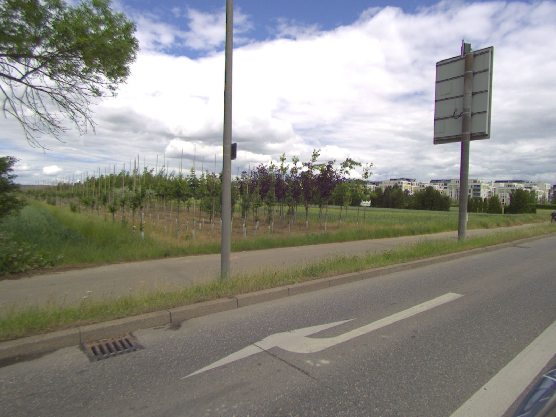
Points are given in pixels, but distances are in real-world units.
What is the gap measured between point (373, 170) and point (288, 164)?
9045mm

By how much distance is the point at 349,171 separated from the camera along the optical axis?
26.5 m

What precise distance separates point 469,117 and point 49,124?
15367 mm

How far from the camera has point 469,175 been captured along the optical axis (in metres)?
13.8

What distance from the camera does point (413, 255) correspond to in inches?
357

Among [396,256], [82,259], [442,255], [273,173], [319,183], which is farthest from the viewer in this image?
[273,173]

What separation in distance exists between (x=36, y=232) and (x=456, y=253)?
16982mm

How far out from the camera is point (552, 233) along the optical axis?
17454 mm

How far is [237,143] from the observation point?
653 centimetres

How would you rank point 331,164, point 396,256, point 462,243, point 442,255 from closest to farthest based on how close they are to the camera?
1. point 396,256
2. point 442,255
3. point 462,243
4. point 331,164

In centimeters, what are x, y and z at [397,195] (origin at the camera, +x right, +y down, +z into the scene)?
(2727, -286, 7916)

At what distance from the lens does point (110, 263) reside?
10.2 meters

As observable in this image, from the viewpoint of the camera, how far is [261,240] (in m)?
15.0

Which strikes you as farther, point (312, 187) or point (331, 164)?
point (331, 164)

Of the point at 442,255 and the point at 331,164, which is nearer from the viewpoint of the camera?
the point at 442,255

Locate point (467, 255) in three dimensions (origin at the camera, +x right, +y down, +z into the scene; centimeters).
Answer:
(555, 134, 1014)

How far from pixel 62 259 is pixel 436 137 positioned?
14.8 meters

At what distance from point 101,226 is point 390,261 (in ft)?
43.4

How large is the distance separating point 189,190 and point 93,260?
6.96 metres

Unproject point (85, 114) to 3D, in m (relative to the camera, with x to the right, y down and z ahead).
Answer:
(-5.43, -2.56, 9.68)

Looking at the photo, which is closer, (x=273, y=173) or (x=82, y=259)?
(x=82, y=259)

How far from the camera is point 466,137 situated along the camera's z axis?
1376cm

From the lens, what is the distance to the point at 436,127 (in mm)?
15010
